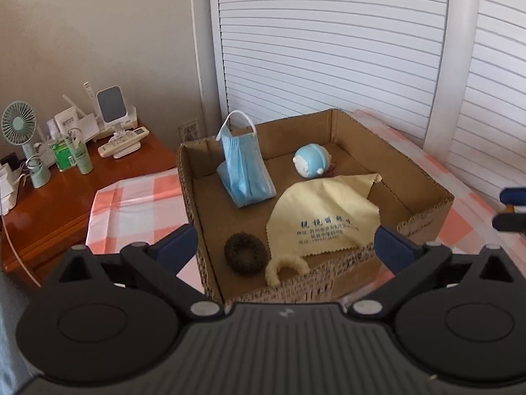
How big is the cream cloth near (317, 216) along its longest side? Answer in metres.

0.13 m

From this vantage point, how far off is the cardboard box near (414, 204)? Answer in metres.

0.31 m

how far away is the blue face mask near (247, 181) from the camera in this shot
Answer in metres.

0.32 m

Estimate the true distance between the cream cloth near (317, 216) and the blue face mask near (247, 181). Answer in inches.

4 in

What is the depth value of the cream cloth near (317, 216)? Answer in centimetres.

31 cm

